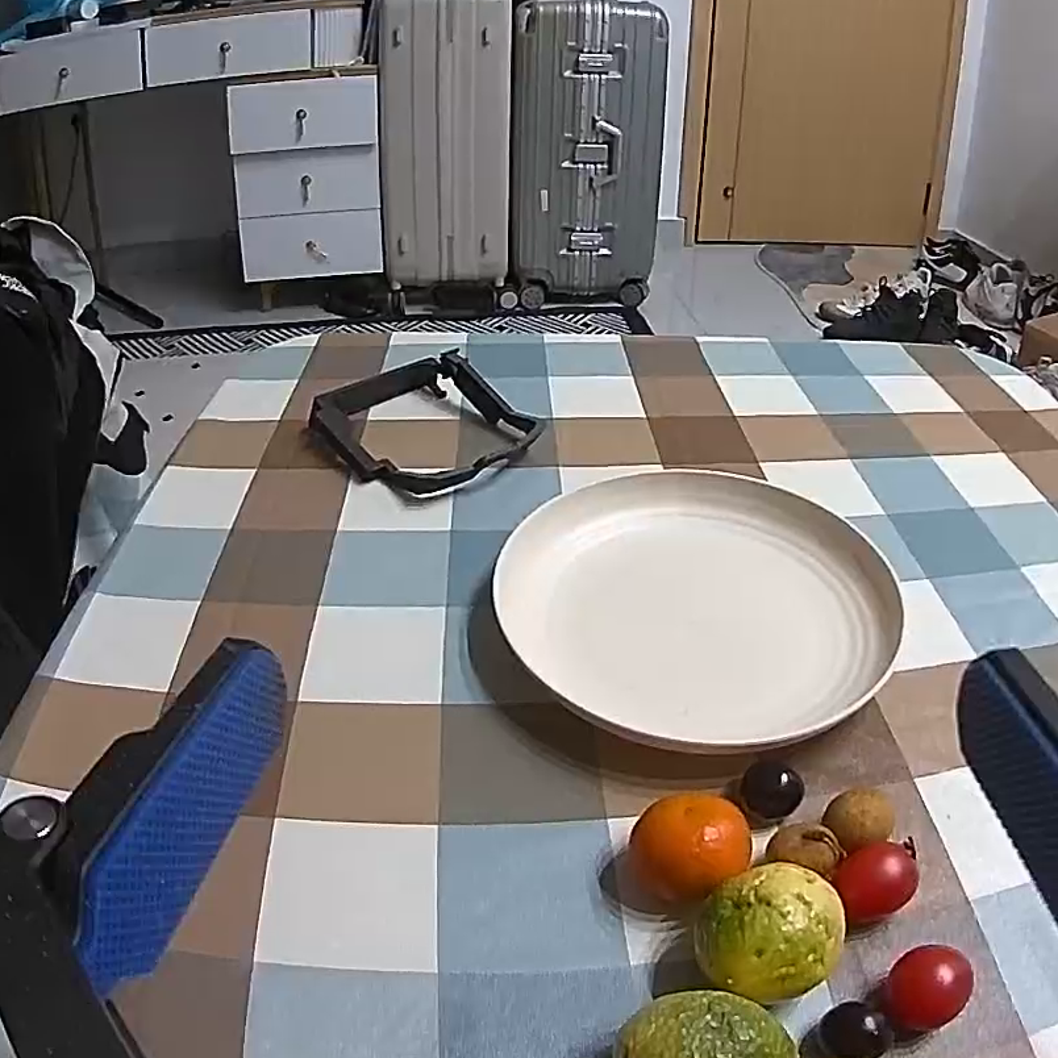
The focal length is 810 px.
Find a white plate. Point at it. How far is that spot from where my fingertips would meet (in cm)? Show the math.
Where the fingertips would meet: at (615, 623), depth ≈ 13.1 cm
White plate: at (702, 612), depth ≈ 39.1 cm
Forward = object depth − fingertip depth = 39.1 − 13.1 = 26.0 cm
Right of the fingertips ≈ 4.2 cm
Down from the fingertips ≈ 6.4 cm
Total distance = √(forward² + right² + down²) = √(26.0² + 4.2² + 6.4²) = 27.1 cm
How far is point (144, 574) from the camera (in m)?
0.382
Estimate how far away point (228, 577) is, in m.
0.391
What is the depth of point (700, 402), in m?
0.600
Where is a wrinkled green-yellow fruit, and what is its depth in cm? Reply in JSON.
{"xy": [767, 933], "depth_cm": 20.1}
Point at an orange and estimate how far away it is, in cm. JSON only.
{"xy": [687, 844], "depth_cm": 24.2}
